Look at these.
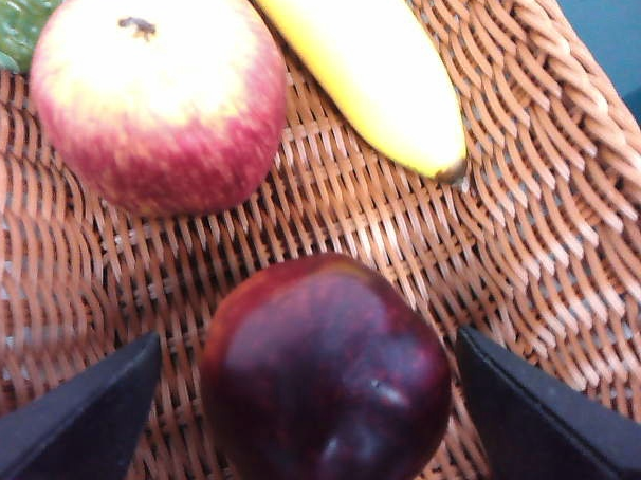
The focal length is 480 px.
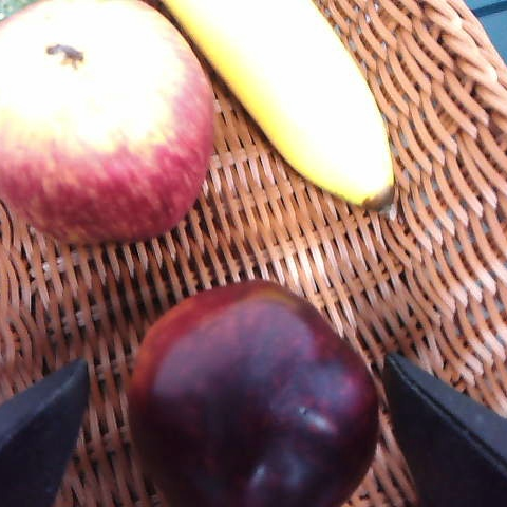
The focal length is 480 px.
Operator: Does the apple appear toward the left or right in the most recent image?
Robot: left
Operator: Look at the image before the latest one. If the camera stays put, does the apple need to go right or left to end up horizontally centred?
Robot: right
